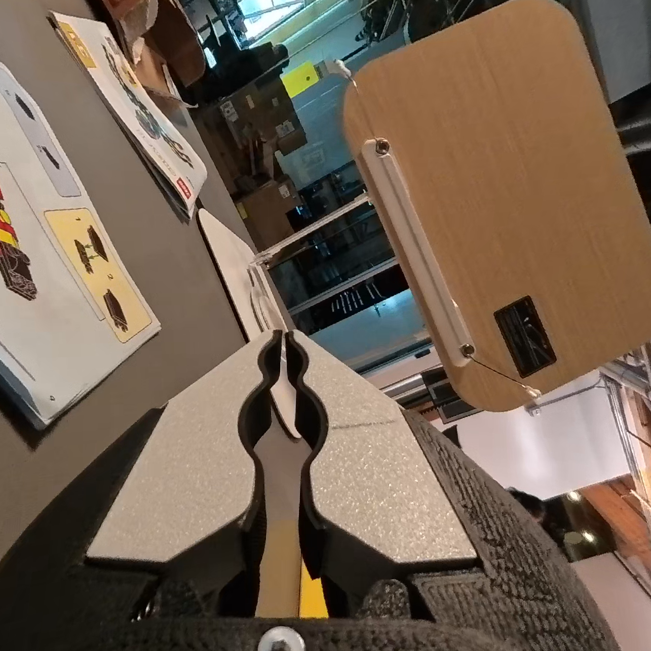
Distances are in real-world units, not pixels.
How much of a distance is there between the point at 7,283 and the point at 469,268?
14.30 inches

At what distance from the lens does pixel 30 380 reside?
0.371 ft

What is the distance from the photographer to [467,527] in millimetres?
69

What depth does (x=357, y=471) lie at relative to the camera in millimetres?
78

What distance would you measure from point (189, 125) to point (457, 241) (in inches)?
13.45

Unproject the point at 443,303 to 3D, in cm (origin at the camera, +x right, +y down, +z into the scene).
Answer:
(10.0, -1.5, 37.3)

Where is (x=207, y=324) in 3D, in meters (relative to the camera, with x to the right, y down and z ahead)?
(-0.082, 0.002, 0.276)

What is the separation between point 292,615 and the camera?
20.5cm

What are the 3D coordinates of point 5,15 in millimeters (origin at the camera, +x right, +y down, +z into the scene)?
(-160, -152, 207)

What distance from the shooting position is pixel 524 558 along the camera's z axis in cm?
6.4

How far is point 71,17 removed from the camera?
0.282m

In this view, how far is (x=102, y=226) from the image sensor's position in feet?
0.634

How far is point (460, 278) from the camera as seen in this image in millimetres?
398

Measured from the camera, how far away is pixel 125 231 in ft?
0.737
